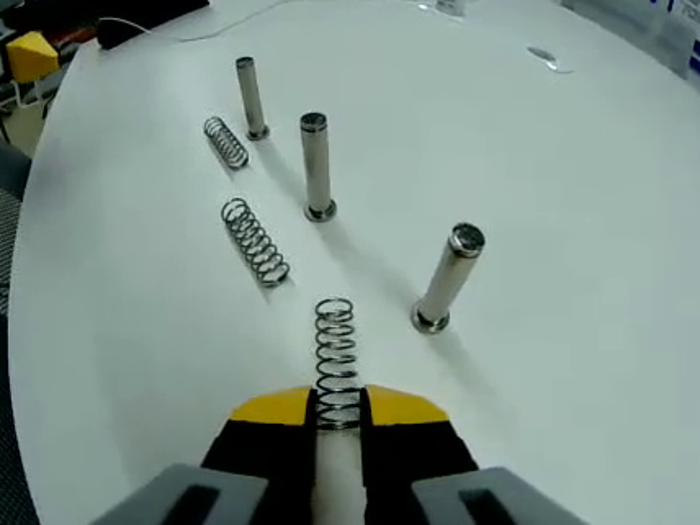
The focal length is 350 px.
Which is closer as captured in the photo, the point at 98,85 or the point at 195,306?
the point at 195,306

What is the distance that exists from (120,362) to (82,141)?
0.766ft

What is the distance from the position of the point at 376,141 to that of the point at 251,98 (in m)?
0.09

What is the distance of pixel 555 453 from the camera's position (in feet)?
0.36

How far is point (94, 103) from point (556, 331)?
46.0cm

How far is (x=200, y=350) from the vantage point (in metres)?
0.14

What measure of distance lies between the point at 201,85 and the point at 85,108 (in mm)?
156

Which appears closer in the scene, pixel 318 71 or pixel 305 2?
pixel 318 71

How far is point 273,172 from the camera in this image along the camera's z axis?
20.1cm

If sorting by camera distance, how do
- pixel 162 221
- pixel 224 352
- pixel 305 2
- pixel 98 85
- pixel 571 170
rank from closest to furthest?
1. pixel 224 352
2. pixel 162 221
3. pixel 571 170
4. pixel 98 85
5. pixel 305 2

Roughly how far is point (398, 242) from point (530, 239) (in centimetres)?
7.6

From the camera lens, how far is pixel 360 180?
0.20 metres

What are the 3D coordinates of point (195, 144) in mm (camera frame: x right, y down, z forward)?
(-112, -83, 220)

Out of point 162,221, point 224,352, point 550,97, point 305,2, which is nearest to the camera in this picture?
point 224,352

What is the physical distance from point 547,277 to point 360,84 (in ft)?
0.70

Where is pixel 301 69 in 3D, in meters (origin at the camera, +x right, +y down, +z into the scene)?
(-0.045, -0.179, 0.284)

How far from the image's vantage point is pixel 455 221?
18.0cm

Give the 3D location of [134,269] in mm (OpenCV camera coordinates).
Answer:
(-116, 6, 161)

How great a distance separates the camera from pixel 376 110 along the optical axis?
24.1 cm

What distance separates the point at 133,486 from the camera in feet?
0.33

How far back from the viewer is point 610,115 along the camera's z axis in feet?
0.87

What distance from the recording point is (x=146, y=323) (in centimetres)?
14.4

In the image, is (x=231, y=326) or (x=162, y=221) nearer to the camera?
(x=231, y=326)
